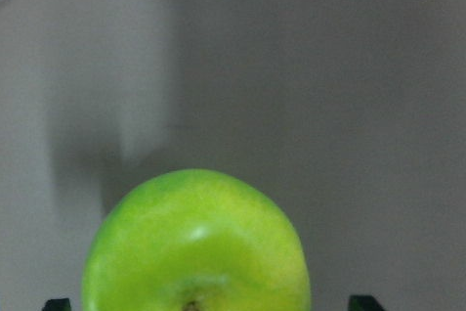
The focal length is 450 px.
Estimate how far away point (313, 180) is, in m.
0.200
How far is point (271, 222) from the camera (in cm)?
14.4
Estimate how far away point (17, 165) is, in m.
0.202
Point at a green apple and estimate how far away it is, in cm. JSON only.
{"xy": [195, 285], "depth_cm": 13.6}
